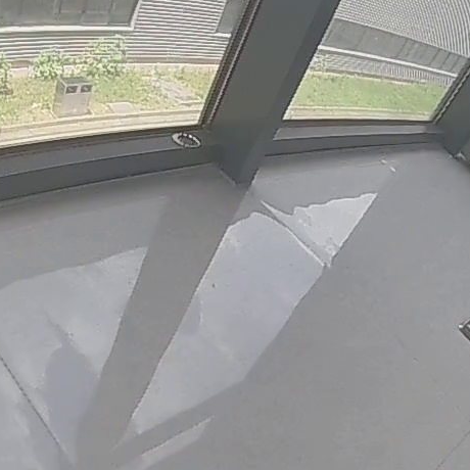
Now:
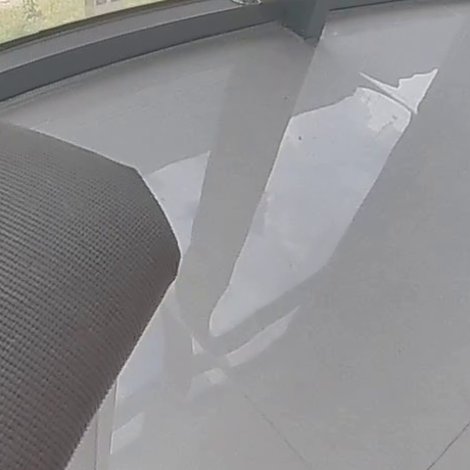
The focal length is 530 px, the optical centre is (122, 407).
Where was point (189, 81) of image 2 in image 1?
[119, 216]
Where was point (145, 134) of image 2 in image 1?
[71, 265]
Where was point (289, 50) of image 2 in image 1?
[220, 193]
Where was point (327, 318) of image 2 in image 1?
[210, 467]
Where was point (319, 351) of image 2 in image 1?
out of view
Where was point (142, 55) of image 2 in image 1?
[80, 184]
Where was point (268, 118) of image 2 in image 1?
[187, 261]
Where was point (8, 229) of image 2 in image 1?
out of view
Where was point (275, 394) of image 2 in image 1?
out of view
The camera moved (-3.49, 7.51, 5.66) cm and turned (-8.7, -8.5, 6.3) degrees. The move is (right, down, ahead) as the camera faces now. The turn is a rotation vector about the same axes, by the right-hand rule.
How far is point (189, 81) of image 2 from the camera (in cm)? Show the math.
Match in image 1: (119, 216)
Lens distortion: too large to triangulate
Depth: about 90.9 cm
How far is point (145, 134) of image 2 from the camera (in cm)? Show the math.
Match in image 1: (71, 265)
Lens distortion: too large to triangulate
Depth: about 82.8 cm
